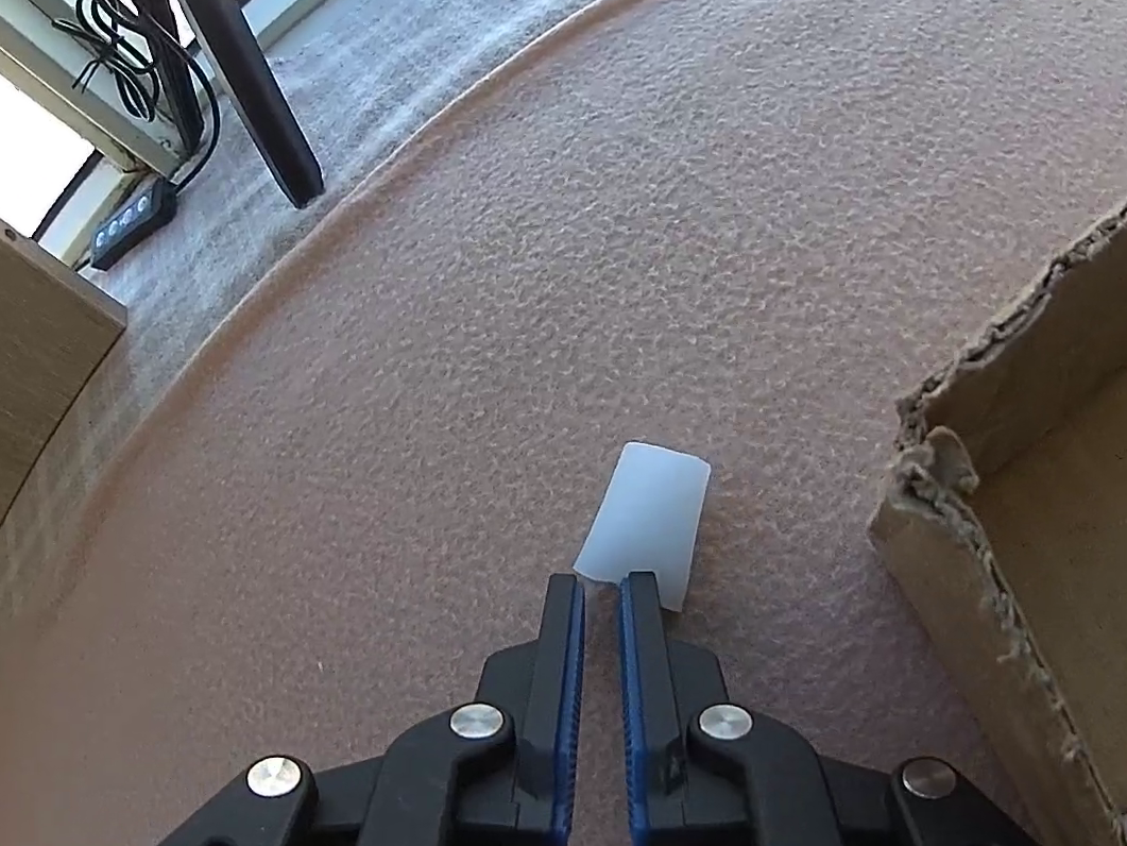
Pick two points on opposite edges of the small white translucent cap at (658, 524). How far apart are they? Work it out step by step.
Actual size ≈ 1.9 cm
Edge pixels: (601, 504), (696, 538)
Size in the image = √((696 - 601)² + (538 - 504)²) = 101 px
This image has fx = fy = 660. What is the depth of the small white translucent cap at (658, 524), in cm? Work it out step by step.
Depth = focal length · actual size / size in the image = 660 · 1.9 / 101 = 12.4 cm
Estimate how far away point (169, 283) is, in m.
0.23
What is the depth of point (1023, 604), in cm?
9.6
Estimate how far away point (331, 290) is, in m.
0.18
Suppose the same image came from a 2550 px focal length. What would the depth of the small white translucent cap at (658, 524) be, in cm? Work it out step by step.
Depth = focal length · actual size / size in the image = 2550 · 1.9 / 101 = 48.0 cm
